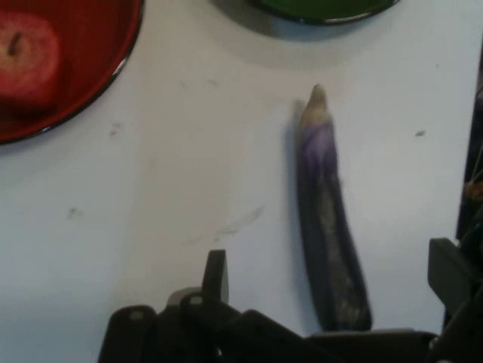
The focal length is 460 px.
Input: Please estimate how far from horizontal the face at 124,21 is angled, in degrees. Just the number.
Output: 54
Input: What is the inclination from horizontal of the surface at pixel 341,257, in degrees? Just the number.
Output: 13
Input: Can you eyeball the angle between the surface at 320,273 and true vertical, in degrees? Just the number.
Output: 32
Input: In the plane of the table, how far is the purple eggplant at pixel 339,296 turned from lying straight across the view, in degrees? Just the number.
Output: 80
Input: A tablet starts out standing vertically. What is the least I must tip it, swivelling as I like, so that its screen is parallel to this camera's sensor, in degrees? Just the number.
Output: 81
